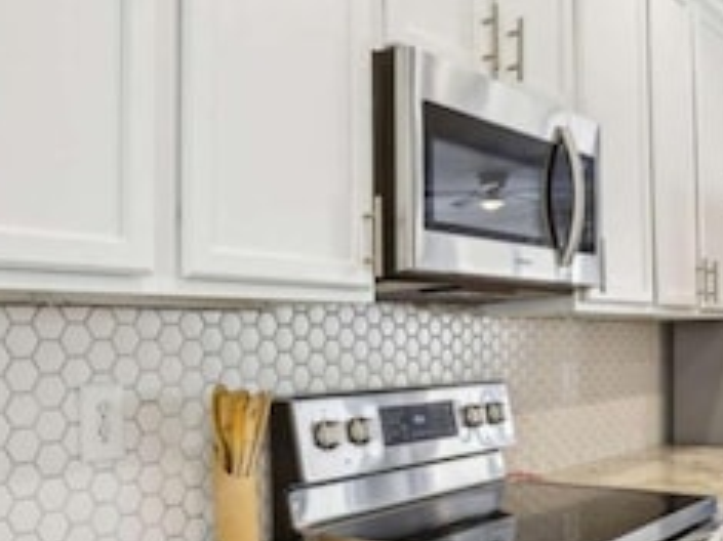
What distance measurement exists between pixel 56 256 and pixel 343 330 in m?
0.92

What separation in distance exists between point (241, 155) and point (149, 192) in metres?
0.18

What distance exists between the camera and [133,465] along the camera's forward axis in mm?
1654

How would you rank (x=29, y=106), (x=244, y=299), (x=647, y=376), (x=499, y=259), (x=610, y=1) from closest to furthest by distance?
(x=29, y=106) → (x=244, y=299) → (x=499, y=259) → (x=610, y=1) → (x=647, y=376)

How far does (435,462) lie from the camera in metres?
2.11

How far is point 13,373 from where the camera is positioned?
1523mm

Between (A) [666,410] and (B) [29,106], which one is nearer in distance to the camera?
(B) [29,106]

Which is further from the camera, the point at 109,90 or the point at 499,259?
the point at 499,259

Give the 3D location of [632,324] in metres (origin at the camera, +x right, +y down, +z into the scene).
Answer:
(0.96, 0.19, 3.18)

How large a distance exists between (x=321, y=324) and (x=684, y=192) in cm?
139

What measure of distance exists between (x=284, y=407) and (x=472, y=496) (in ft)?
1.85

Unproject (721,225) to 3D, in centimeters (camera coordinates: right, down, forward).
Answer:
(123, -15, 306)

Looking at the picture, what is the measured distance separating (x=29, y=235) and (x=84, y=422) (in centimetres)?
50

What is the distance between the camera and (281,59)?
1.54 meters

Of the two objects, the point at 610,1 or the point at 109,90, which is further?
the point at 610,1

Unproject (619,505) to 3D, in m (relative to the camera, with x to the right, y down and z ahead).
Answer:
(0.57, 0.52, 1.95)

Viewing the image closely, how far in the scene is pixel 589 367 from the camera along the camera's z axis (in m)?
2.92

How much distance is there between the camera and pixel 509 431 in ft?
7.67

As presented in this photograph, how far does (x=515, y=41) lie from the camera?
204 centimetres

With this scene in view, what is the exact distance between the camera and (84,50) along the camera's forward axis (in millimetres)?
1275

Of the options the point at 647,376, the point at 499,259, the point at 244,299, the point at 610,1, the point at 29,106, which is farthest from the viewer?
the point at 647,376

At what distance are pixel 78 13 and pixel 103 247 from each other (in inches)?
11.6

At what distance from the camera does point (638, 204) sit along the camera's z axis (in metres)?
2.54
